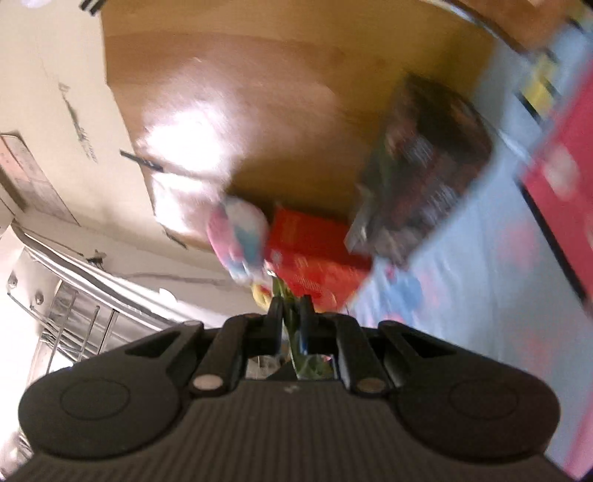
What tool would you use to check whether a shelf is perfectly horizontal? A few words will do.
A spirit level
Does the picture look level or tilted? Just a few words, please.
Strongly tilted
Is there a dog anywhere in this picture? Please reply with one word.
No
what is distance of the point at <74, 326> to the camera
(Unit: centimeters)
194.8
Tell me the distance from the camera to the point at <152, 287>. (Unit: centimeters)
89.9
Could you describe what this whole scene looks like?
The view is tilted, showing a light blue patterned cloth with a red box, a dark package and a rounded pastel item near a shiny brown wooden panel. A pale wall and some metal bars are off to the left. A black two-fingered gripper reaches in from the bottom.
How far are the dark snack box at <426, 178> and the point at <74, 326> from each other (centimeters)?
291.6
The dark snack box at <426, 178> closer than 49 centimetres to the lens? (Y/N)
Y
